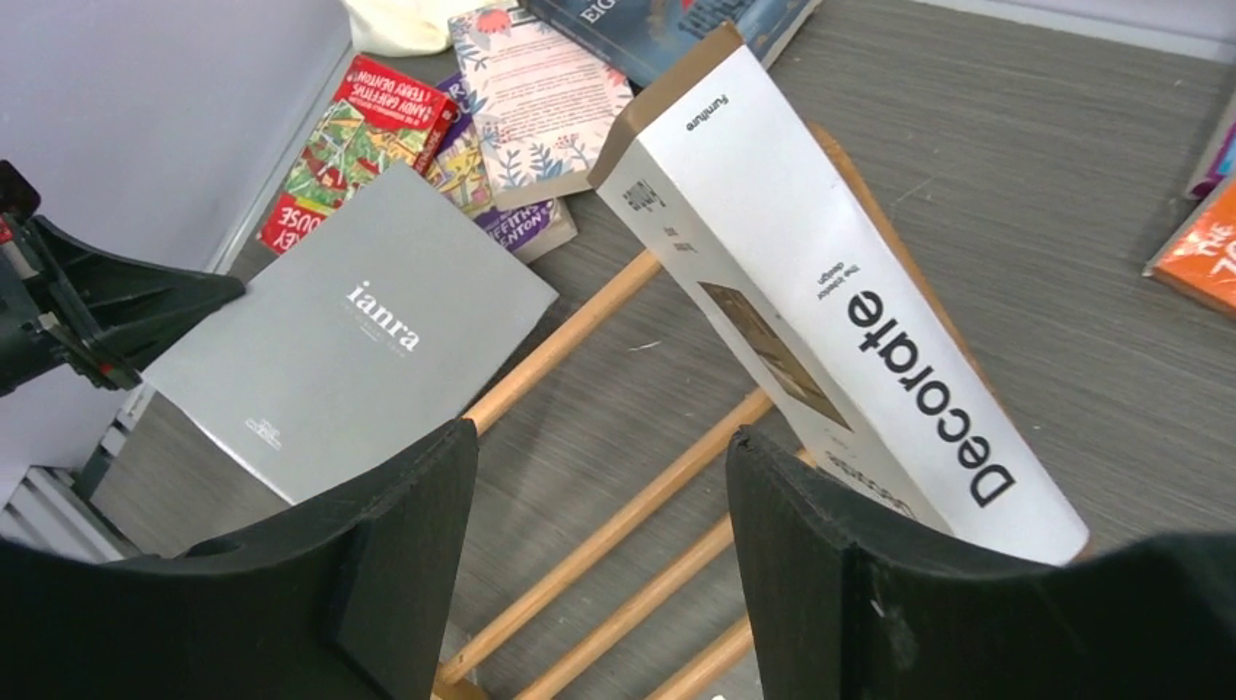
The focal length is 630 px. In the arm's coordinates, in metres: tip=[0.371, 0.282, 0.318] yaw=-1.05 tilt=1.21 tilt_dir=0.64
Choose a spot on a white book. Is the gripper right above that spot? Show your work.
White book: at (719, 181)
Spot straight below the gripper: (735, 517)
Gap right in the image ≈ 0.030 m (measured parallel to the ground, though from here the point appears left of the landing spot)
Gap up in the image ≈ 0.081 m
Image right, in the arm's axes = (cos(yaw), sin(yaw)) = (cos(-1.05), sin(-1.05)) = (0.498, -0.867)
Image up, in the arm's axes = (-sin(yaw), cos(yaw)) = (0.867, 0.498)
Move = gap right * image right + gap up * image up = 0.030 * (0.498, -0.867) + 0.081 * (0.867, 0.498) = (0.085, 0.014) m
Goal = tip + move = (0.371, 0.282) + (0.085, 0.014) = (0.456, 0.296) m
Distance to move = sqrt(0.085^2 + 0.014^2) = 0.086 m
Lined up (within 0.02 m)? 0.086 >= 0.02, so no
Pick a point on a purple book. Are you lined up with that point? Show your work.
Purple book: at (534, 226)
Spot straight below the gripper: (735, 517)
Gap right in the image ≈ -0.135 m
Gap up in the image ≈ 0.221 m
Image right, in the arm's axes = (cos(yaw), sin(yaw)) = (cos(-1.05), sin(-1.05)) = (0.498, -0.867)
Image up, in the arm's axes = (-sin(yaw), cos(yaw)) = (0.867, 0.498)
Move = gap right * image right + gap up * image up = -0.135 * (0.498, -0.867) + 0.221 * (0.867, 0.498) = (0.124, 0.227) m
Goal = tip + move = (0.371, 0.282) + (0.124, 0.227) = (0.495, 0.509) m
Distance to move = sqrt(0.124^2 + 0.227^2) = 0.259 m
Lined up (within 0.02 m)? 0.259 >= 0.02, so no
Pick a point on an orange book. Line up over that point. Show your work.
Orange book: at (1191, 266)
Spot straight below the gripper: (735, 517)
Gap right in the image ≈ 0.267 m
Gap up in the image ≈ 0.127 m
Image right, in the arm's axes = (cos(yaw), sin(yaw)) = (cos(-1.05), sin(-1.05)) = (0.498, -0.867)
Image up, in the arm's axes = (-sin(yaw), cos(yaw)) = (0.867, 0.498)
Move = gap right * image right + gap up * image up = 0.267 * (0.498, -0.867) + 0.127 * (0.867, 0.498) = (0.243, -0.168) m
Goal = tip + move = (0.371, 0.282) + (0.243, -0.168) = (0.614, 0.114) m
Distance to move = sqrt(0.243^2 + (-0.168)^2) = 0.295 m
Lined up before moving (within 0.02 m)? 0.295 >= 0.02, so no
